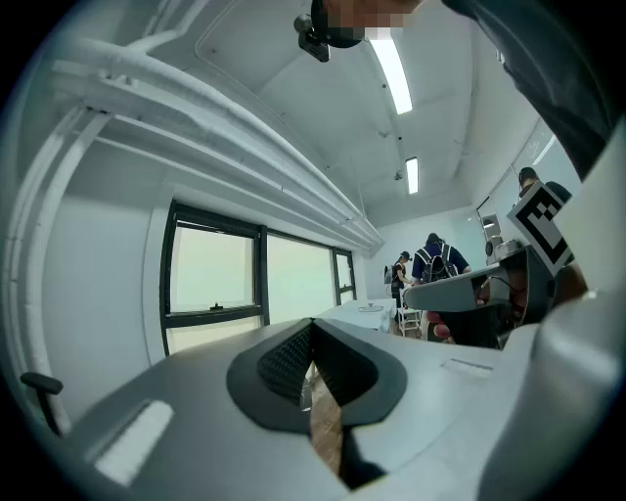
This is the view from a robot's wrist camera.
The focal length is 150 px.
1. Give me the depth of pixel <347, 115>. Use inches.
66.2 in.
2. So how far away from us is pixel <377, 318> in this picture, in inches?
48.4 in.
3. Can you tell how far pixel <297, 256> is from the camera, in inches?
83.9 in.
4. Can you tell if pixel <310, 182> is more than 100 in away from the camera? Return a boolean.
False
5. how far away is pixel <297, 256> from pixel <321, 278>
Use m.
0.667 m.
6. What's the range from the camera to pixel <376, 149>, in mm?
2296 mm.
